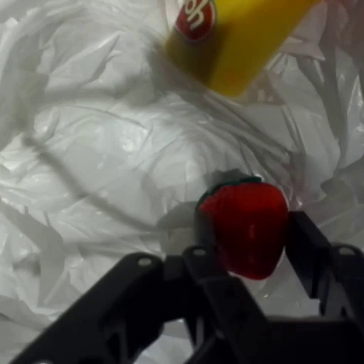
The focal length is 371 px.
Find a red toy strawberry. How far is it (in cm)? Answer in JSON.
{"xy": [251, 202], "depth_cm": 15.2}
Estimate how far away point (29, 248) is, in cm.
19.4
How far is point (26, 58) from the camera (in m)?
0.160
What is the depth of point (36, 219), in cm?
19.1
